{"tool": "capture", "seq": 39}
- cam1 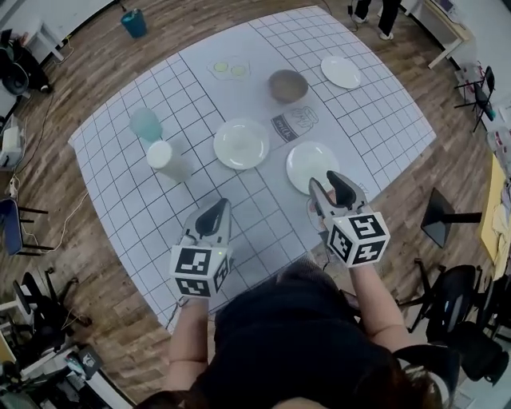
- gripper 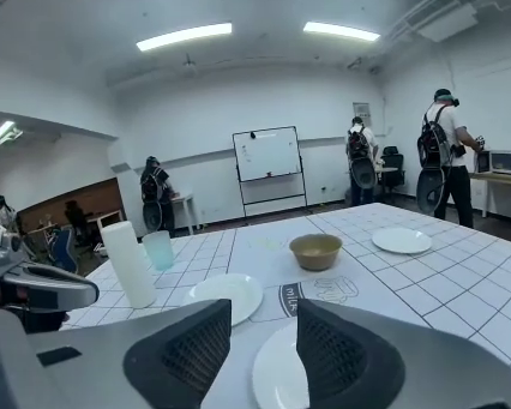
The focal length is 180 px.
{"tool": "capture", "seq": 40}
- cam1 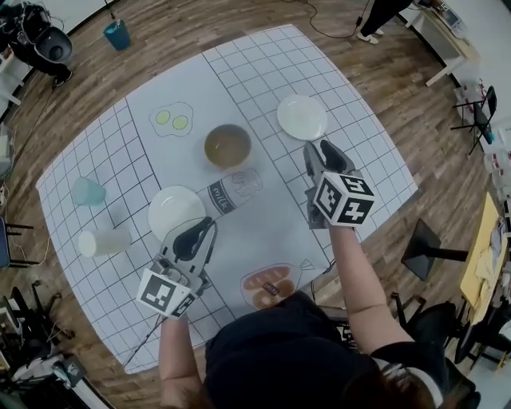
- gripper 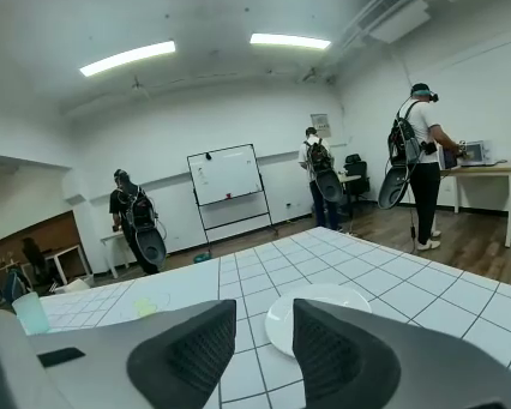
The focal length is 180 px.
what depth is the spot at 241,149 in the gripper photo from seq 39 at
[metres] about 3.29 m
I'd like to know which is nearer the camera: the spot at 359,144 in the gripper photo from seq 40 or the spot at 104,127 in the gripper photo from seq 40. the spot at 104,127 in the gripper photo from seq 40
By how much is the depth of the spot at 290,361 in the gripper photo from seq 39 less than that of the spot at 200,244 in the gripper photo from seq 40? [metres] 3.24 m
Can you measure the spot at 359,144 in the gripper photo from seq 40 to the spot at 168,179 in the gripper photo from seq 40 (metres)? about 4.05 m
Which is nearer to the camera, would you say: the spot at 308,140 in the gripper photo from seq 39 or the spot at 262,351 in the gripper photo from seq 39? the spot at 262,351 in the gripper photo from seq 39
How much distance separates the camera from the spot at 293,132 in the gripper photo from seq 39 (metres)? about 3.31 m
